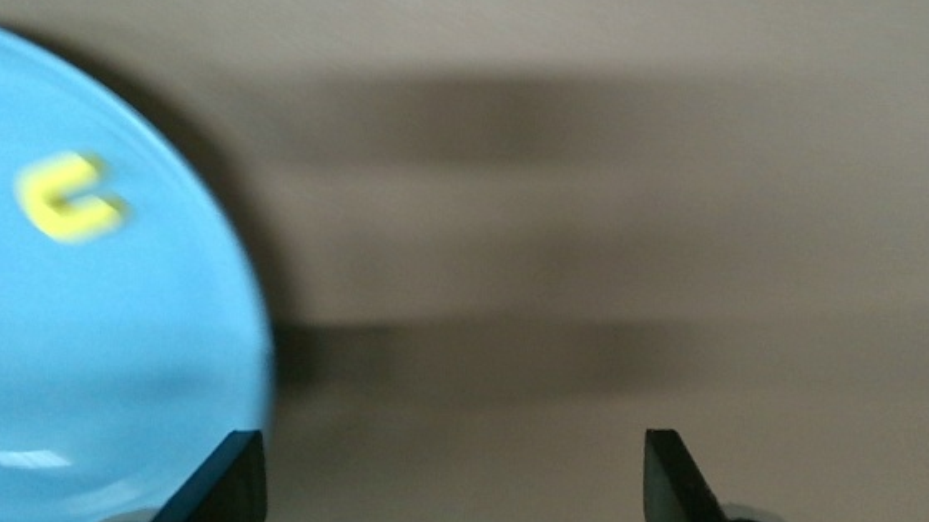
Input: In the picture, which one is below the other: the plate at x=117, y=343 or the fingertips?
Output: The fingertips.
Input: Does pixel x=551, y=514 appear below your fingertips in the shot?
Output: Yes.
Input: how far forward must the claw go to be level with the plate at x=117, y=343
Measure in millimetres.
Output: Roughly 52 millimetres.
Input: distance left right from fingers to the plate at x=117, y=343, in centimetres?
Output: Left by 11.8 centimetres.
